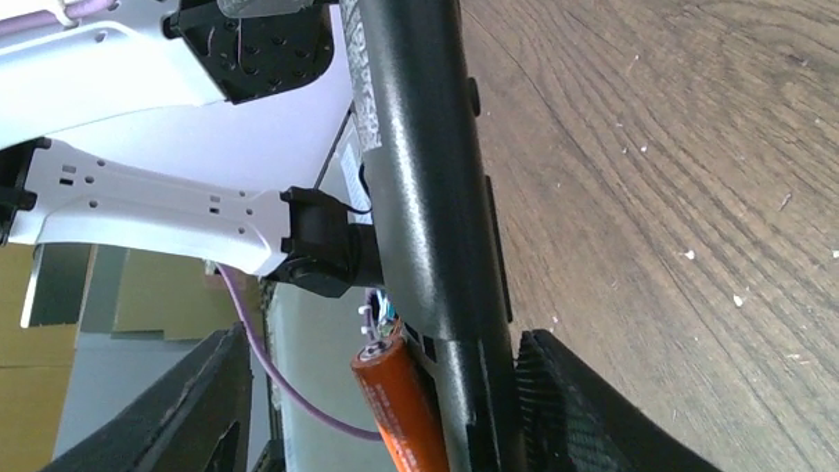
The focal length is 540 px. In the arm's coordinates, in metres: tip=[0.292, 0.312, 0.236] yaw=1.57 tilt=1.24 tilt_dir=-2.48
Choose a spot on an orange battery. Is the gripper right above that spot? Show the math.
Orange battery: pixel (403, 422)
Going straight down, the gripper lands at: (402, 361)
Offset right in the picture ≈ 0.006 m
Offset up in the picture ≈ -0.010 m
Picture right, in the arm's axes = (cos(yaw), sin(yaw)) = (cos(1.57), sin(1.57)) = (0.001, 1.000)
Picture up, in the arm's axes = (-sin(yaw), cos(yaw)) = (-1.000, 0.001)
Move = offset right × picture right + offset up × picture up = 0.006 × (0.001, 1.000) + (-0.010) × (-1.000, 0.001) = (0.010, 0.006) m
Goal = tip + move = (0.292, 0.312) + (0.010, 0.006) = (0.302, 0.318) m
Length of the move = √(0.010² + 0.006²) = 0.012 m
Lined up (within 0.02 m)? 0.012 < 0.02, so yes
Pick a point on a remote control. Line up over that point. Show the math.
Remote control: pixel (417, 111)
Going straight down, the gripper lands at: (402, 361)
Offset right in the picture ≈ 0.034 m
Offset up in the picture ≈ 0.029 m
Picture right, in the arm's axes = (cos(yaw), sin(yaw)) = (cos(1.57), sin(1.57)) = (0.001, 1.000)
Picture up, in the arm's axes = (-sin(yaw), cos(yaw)) = (-1.000, 0.001)
Move = offset right × picture right + offset up × picture up = 0.034 × (0.001, 1.000) + 0.029 × (-1.000, 0.001) = (-0.029, 0.034) m
Goal = tip + move = (0.292, 0.312) + (-0.029, 0.034) = (0.263, 0.346) m
Length of the move = √((-0.029)² + 0.034²) = 0.045 m
Lined up before moving (within 0.02 m)? 0.045 ≥ 0.02, so no
